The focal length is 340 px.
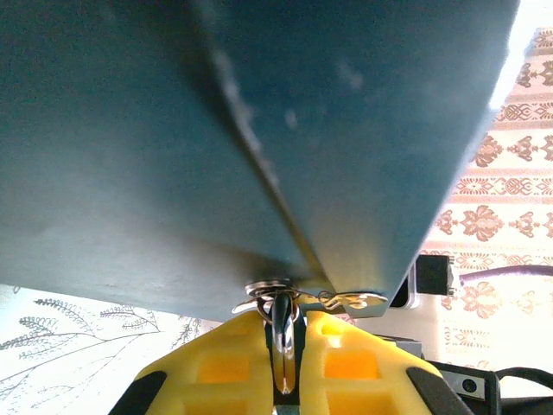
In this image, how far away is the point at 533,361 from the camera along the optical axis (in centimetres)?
58.4

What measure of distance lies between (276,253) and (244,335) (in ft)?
0.08

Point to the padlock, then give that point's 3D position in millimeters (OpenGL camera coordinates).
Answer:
[282, 346], at (1, -29, -71)

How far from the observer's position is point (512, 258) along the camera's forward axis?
60.7 centimetres

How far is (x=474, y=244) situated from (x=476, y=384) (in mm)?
545

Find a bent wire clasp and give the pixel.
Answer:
[346, 300]

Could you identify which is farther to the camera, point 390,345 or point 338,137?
point 390,345

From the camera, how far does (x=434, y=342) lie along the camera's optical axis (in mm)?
184

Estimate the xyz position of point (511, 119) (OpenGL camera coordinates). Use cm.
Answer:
(44.0, 16.7, -63.0)

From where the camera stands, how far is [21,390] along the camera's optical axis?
8.8cm

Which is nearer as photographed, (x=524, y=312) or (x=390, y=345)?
(x=390, y=345)

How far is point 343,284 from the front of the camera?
8.5 cm

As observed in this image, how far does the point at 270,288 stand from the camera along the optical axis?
82 mm

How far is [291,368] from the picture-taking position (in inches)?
2.85

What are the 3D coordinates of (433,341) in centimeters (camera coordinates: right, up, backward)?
(8.5, -7.4, -18.4)

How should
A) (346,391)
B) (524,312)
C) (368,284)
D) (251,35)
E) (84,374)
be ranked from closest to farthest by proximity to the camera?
(251,35), (346,391), (368,284), (84,374), (524,312)

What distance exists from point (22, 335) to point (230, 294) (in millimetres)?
55

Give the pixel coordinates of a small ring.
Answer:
(266, 289)

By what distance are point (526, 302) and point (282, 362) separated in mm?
699

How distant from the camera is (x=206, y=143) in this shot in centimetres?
4.0
